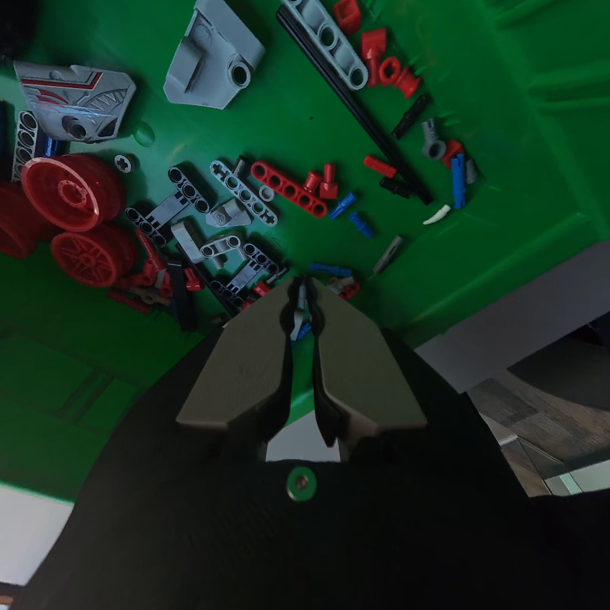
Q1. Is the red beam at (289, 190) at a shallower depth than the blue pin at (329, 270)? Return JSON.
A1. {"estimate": true}

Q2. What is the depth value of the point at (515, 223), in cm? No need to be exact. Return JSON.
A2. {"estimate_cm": 10}

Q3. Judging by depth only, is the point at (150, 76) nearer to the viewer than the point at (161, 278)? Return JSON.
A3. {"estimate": true}

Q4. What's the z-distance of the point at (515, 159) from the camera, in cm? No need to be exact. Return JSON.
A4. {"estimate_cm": 9}

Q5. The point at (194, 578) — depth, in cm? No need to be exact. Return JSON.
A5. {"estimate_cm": 4}

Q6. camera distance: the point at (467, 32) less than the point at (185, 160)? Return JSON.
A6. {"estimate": true}

